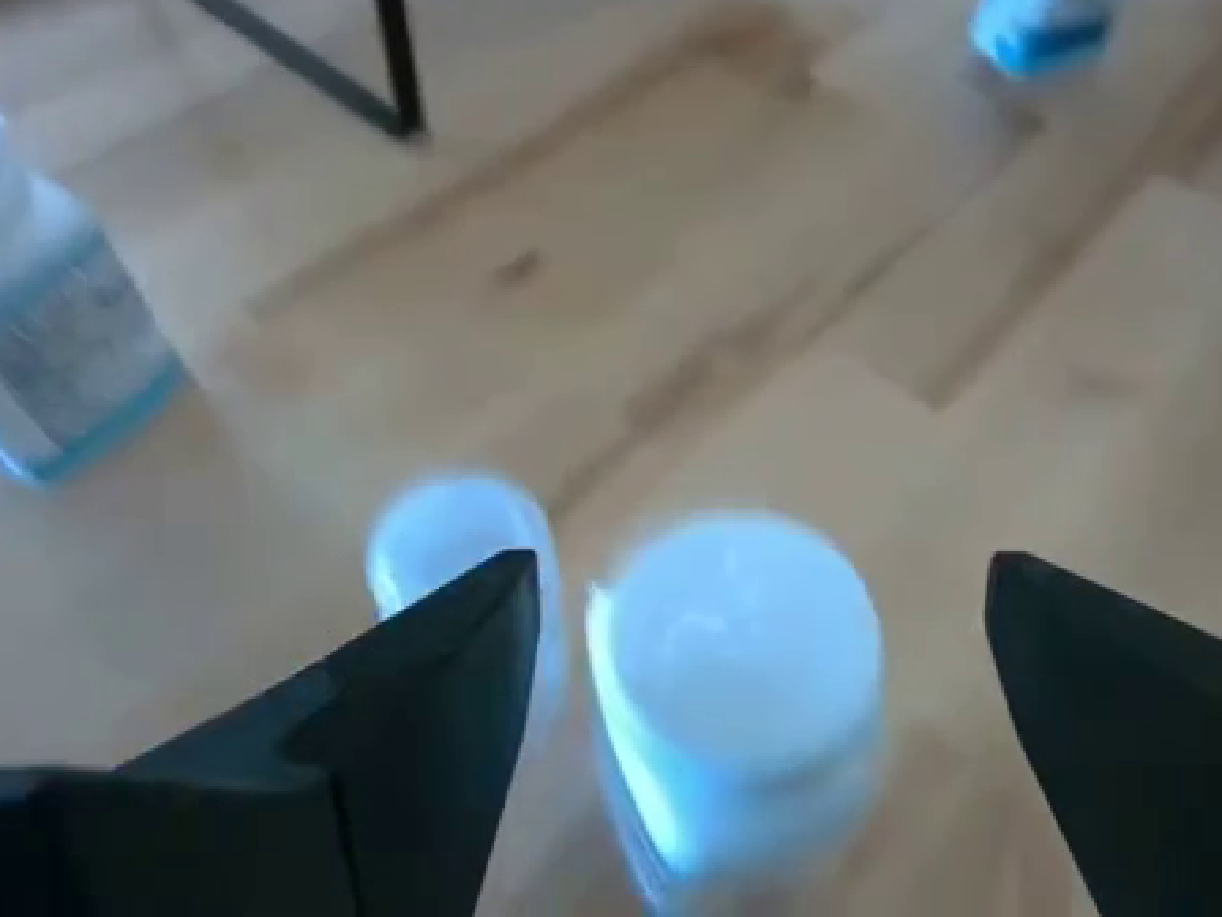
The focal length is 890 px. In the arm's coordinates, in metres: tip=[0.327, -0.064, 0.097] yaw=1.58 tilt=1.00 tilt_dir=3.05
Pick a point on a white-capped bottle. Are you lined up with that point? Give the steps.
White-capped bottle: at (729, 670)
Where the gripper would land if it went straight down: (741, 642)
Offset right in the picture ≈ -0.001 m
Offset up in the picture ≈ -0.004 m
Picture right, in the arm's axes = (cos(yaw), sin(yaw)) = (cos(1.58), sin(1.58)) = (-0.009, 1.000)
Picture up, in the arm's axes = (-sin(yaw), cos(yaw)) = (-1.000, -0.009)
Move = offset right · picture right + offset up · picture up = -0.001 · (-0.009, 1.000) + (-0.004) · (-1.000, -0.009) = (0.004, -0.001) m
Goal = tip + move = (0.327, -0.064) + (0.004, -0.001) = (0.331, -0.065) m
Length of the move = √(0.004² + (-0.001)²) = 0.004 m
Lined up (within 0.02 m)? 0.004 < 0.02, so yes
